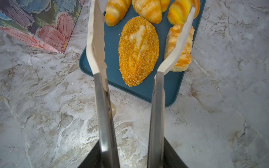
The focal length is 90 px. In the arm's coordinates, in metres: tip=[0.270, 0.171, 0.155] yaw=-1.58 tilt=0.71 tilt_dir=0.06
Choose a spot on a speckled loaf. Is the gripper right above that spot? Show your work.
Speckled loaf: pixel (138, 50)
Where the gripper would land: (134, 119)
Offset right in the picture ≈ 0.010 m
Offset up in the picture ≈ 0.136 m
Picture right, in the arm's axes = (cos(yaw), sin(yaw)) = (cos(-1.58), sin(-1.58)) = (-0.009, -1.000)
Picture up, in the arm's axes = (-sin(yaw), cos(yaw)) = (1.000, -0.009)
Move = offset right * picture right + offset up * picture up = 0.010 * (-0.009, -1.000) + 0.136 * (1.000, -0.009) = (0.136, -0.011) m
Target = tip + move = (0.270, 0.171) + (0.136, -0.011) = (0.406, 0.160) m
Distance to move = sqrt(0.136^2 + (-0.011)^2) = 0.136 m
Lined up (within 0.02 m)? 0.136 >= 0.02, so no
